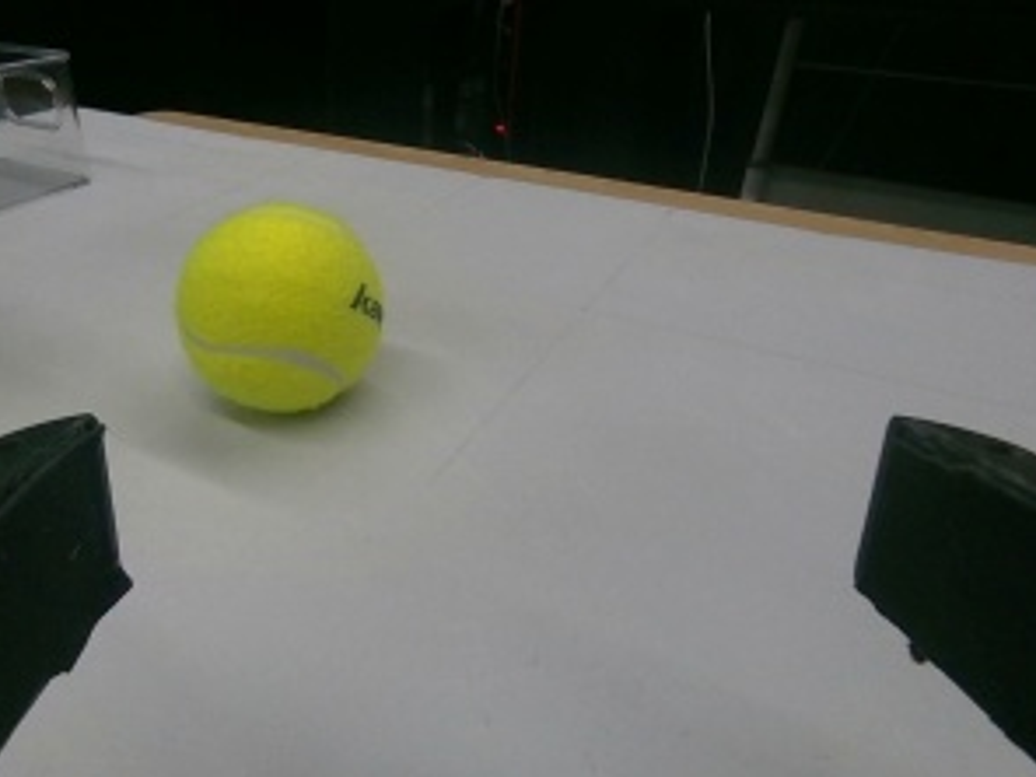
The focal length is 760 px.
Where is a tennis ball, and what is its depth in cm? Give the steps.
Location: (281, 292)
Endpoints: (176, 308), (383, 308)
Span in pixels = 383 − 176 = 207 px
Actual span ≈ 6.1 cm
Distance = focal length × actual span ÷ span in pixels = 760 × 6.1 ÷ 207 = 22.4 cm
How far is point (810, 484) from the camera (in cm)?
22.5
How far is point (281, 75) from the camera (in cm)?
134.6
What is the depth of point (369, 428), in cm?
24.7
